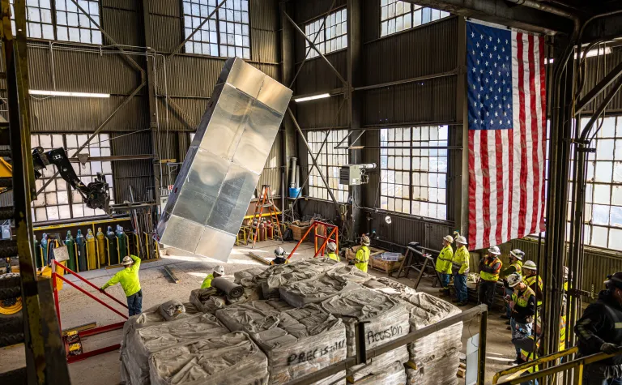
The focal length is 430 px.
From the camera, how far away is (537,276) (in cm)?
680

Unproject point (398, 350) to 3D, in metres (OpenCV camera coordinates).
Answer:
(1.24, 2.24, 6.06)

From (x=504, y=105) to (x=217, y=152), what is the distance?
6.65 m

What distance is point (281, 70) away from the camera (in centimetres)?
2084

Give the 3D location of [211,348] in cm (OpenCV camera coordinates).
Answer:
(-120, 189, 518)

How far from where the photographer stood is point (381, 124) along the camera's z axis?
53.8 feet

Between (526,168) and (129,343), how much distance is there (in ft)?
23.1

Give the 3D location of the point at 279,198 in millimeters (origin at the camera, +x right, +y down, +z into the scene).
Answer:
(-1556, 323, 21312)

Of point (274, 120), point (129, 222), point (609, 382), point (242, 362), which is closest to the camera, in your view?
point (242, 362)

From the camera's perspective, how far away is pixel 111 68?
1678 cm

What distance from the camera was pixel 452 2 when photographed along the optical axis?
16.3 feet

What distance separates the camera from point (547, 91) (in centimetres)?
811

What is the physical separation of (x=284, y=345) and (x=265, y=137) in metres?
7.07

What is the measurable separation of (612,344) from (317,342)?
340 cm

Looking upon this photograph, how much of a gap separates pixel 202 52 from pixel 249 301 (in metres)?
14.6

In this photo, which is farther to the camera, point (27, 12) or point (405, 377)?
point (27, 12)

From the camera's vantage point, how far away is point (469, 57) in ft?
20.5

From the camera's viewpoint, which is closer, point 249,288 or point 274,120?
point 249,288

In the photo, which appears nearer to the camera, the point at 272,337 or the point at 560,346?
the point at 272,337

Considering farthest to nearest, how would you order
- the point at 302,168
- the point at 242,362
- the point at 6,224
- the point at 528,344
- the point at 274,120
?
the point at 302,168 > the point at 6,224 > the point at 274,120 > the point at 528,344 > the point at 242,362

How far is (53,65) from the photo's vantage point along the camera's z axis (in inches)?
616

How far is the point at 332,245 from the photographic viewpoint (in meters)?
11.1

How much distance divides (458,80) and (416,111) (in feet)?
6.85
